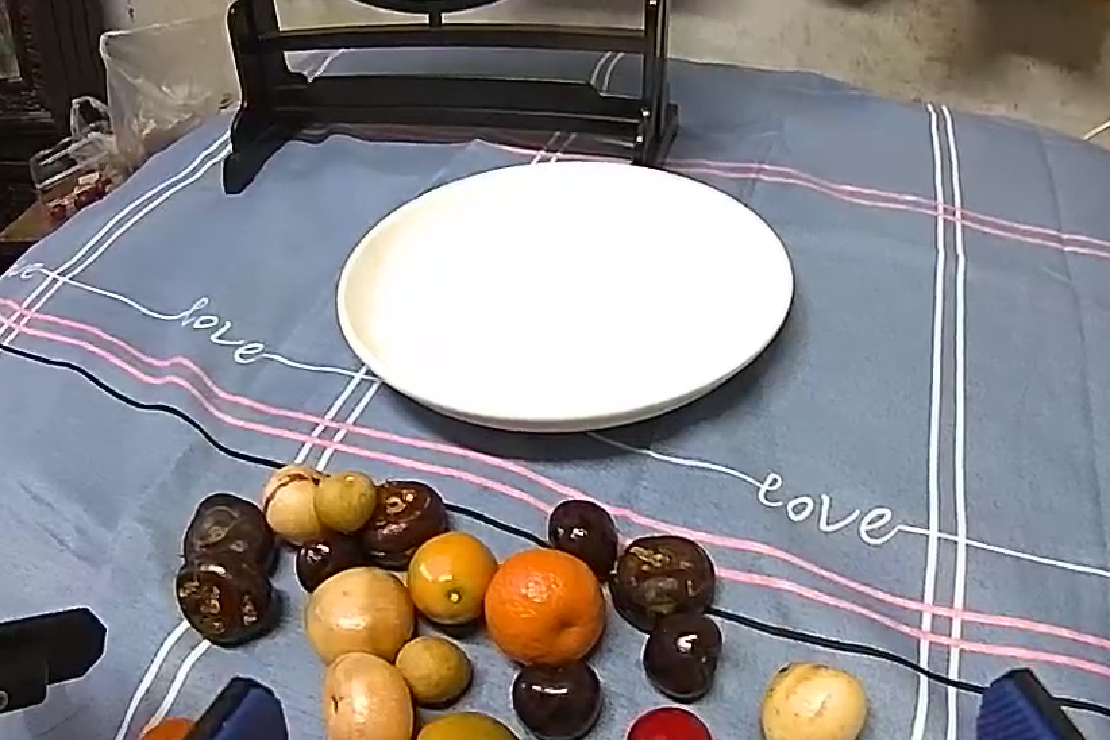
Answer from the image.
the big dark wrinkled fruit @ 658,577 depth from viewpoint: 13.0 in
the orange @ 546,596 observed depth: 11.9 in
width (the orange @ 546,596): 1.8 in
